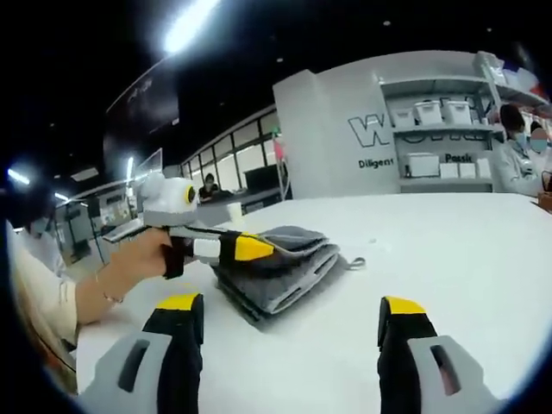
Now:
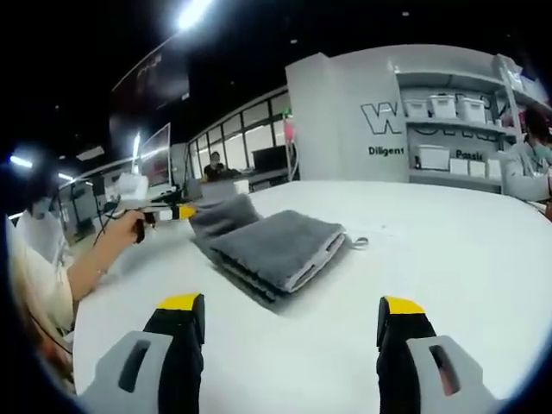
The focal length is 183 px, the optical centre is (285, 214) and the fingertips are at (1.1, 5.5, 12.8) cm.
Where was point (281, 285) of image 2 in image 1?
[264, 307]
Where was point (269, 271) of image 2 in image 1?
[254, 291]
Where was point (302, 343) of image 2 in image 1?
[295, 358]
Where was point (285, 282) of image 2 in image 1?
[268, 303]
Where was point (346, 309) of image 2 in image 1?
[337, 326]
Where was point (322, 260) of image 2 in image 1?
[310, 282]
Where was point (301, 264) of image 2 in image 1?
[285, 287]
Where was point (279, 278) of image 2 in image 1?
[262, 299]
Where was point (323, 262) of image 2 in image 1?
[311, 284]
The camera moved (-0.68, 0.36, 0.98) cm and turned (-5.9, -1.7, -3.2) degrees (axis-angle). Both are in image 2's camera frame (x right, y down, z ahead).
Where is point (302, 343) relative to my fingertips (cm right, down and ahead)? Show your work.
Match in image 1: (295, 358)
Lens distortion: too large to triangulate
Estimated depth ≈ 14.1 cm
Right of the camera ≈ 1.6 cm
Down from the camera ≈ 12.2 cm
From the fingertips = (right, down, depth) - fingertips = (1.6, 12.2, 14.1) - (1.1, 5.5, 12.8) = (0.5, 6.7, 1.3) cm
Between the fingers? no
